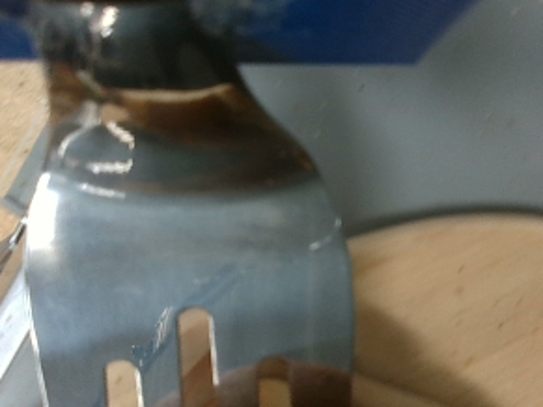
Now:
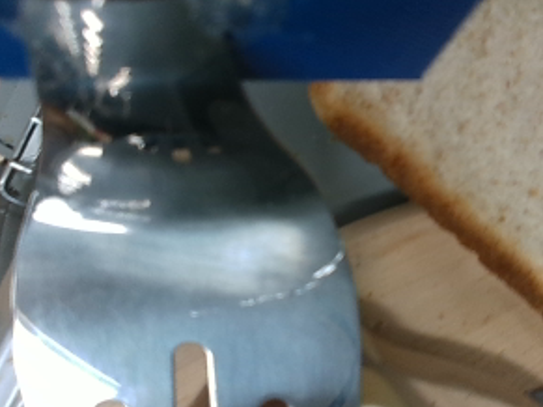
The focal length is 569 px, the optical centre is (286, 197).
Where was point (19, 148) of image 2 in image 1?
hidden
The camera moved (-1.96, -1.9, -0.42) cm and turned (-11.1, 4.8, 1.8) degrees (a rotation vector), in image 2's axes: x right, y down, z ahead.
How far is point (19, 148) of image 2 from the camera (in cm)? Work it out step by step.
Same point in image 1: hidden, so can't triangulate
Estimated depth ≈ 25.0 cm
